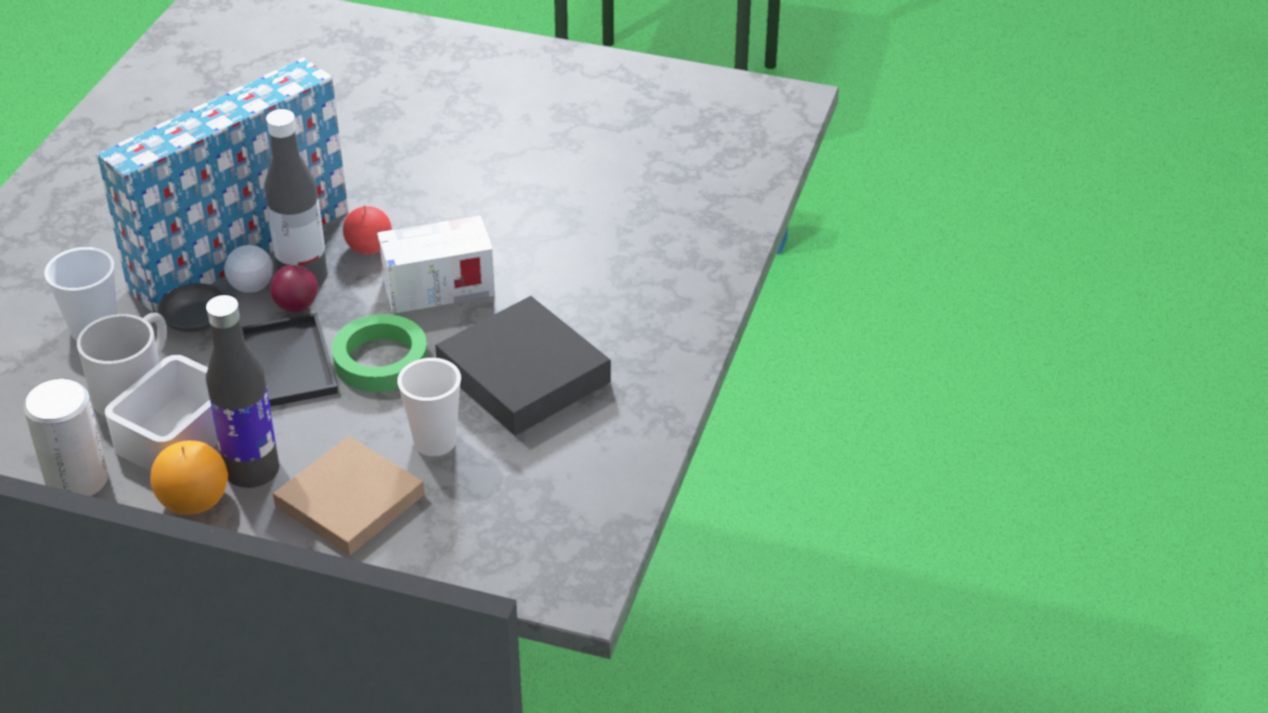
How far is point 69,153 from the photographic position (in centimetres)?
250.2

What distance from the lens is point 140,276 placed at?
2239mm

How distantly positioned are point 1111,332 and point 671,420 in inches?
69.11

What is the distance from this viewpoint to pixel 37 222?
2.393 meters

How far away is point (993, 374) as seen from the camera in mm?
3557

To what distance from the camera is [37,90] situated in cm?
424.5

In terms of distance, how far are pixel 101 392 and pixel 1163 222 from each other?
97.50 inches

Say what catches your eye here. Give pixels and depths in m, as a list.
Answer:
- ball (293, 288): 2.227 m
- can (65, 437): 1.968 m

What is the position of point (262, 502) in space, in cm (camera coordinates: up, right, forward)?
(-15.6, -39.6, 203.3)

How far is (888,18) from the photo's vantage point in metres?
4.485

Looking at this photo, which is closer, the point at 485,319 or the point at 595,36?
the point at 485,319

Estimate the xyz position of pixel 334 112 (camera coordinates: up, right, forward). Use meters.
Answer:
(0.295, -0.362, 2.308)

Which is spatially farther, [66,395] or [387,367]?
[387,367]

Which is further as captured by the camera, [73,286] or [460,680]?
[73,286]

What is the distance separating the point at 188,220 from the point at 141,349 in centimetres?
17.0

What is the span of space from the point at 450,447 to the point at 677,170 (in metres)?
0.579

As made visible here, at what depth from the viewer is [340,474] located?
2.034 metres

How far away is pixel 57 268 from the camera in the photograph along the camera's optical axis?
7.222 feet
